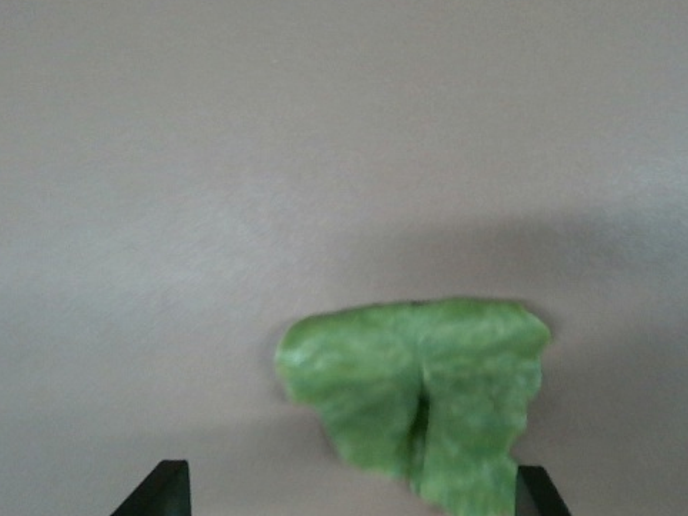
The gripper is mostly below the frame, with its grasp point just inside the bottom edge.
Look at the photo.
Question: how far ahead of the gripper tips is the lettuce at 420,398 along its axis
Answer: 8.8 centimeters

Question: Aligning with the lettuce at 420,398. Lateral correction? Vertical correction?
Answer: 2.5 centimeters right; 0.2 centimeters up

